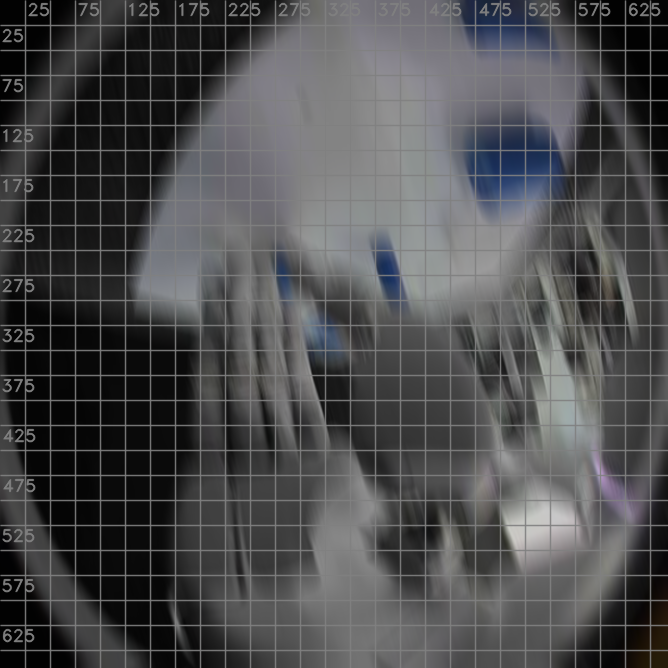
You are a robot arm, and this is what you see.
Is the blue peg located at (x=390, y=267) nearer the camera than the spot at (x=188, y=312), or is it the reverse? The blue peg located at (x=390, y=267)
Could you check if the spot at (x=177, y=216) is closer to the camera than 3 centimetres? No
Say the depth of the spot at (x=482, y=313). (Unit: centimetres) 45.2 centimetres
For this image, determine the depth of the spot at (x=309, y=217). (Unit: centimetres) 10.9 centimetres
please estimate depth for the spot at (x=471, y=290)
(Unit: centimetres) 26.7 centimetres
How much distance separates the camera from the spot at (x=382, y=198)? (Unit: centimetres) 10.4 centimetres
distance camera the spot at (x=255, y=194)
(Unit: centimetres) 8.6 centimetres
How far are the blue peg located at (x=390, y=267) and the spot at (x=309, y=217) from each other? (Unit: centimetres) 6.2 centimetres
